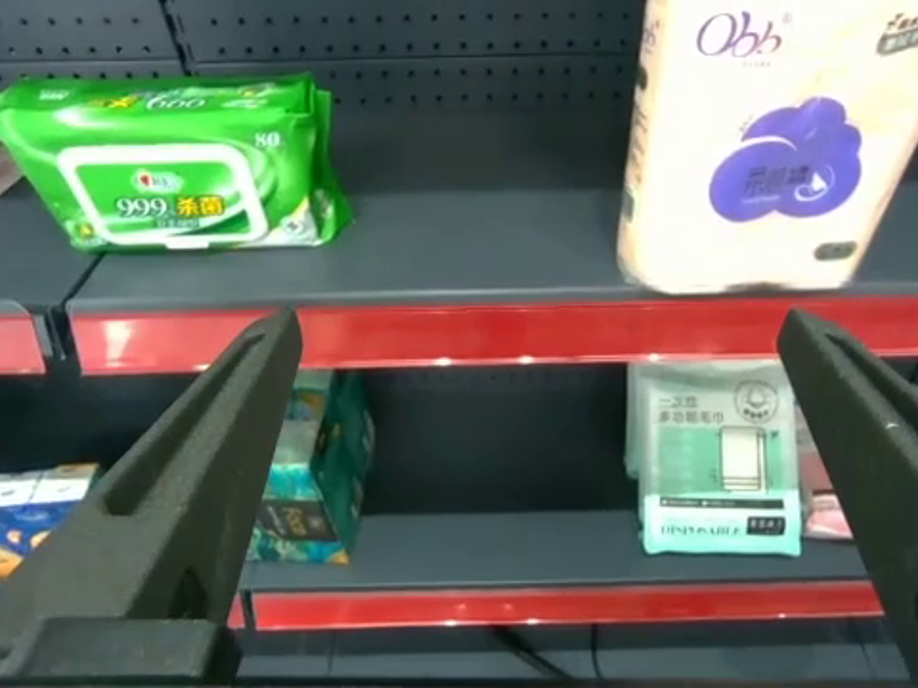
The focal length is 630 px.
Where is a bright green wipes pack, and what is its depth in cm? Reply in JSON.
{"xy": [163, 163], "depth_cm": 38.2}
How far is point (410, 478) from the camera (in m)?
0.756
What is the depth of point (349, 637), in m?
0.955
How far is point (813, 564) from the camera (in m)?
0.688
